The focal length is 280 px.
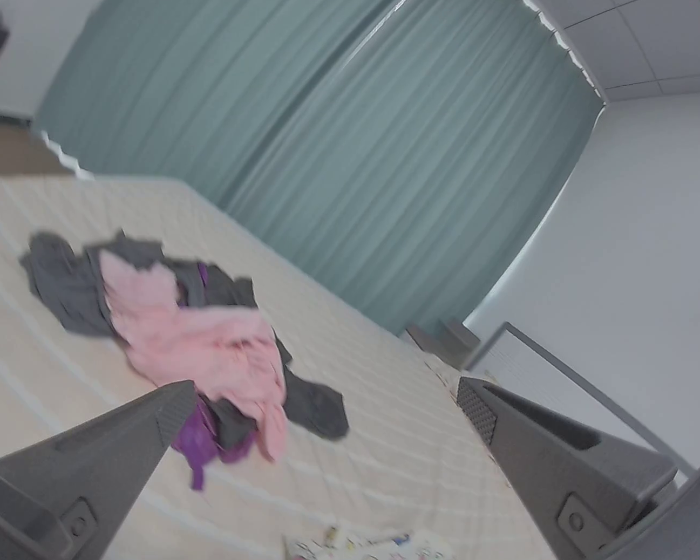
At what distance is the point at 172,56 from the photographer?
1.08 meters

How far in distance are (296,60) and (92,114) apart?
50.77 inches

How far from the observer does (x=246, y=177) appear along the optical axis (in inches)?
55.42

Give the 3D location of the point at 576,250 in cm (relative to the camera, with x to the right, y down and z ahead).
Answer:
(139.6, -14.5, 146.1)

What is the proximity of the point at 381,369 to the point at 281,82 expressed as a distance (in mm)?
1485

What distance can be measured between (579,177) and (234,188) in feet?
7.77

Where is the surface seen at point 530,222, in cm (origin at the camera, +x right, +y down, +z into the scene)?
(131.4, -38.4, 181.3)

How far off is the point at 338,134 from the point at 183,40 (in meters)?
1.08

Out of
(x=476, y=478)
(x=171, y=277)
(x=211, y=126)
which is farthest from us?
(x=211, y=126)

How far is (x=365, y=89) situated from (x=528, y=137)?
1174 millimetres

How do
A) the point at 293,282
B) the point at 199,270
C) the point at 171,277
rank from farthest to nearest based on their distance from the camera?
1. the point at 293,282
2. the point at 199,270
3. the point at 171,277

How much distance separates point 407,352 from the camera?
139.0 cm

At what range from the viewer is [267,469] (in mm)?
355

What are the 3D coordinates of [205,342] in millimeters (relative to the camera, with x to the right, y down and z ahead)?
(-208, 95, 374)

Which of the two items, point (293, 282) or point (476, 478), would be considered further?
point (293, 282)

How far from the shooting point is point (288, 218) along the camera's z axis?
60.30 inches

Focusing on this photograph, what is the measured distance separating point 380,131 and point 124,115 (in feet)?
4.95

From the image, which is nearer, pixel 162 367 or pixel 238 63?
pixel 162 367

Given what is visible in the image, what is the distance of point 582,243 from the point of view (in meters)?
1.44

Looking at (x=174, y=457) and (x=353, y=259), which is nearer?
(x=174, y=457)

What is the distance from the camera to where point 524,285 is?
5.599ft

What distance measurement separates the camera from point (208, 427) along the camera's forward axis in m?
0.31

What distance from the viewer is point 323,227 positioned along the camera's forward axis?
158.6cm
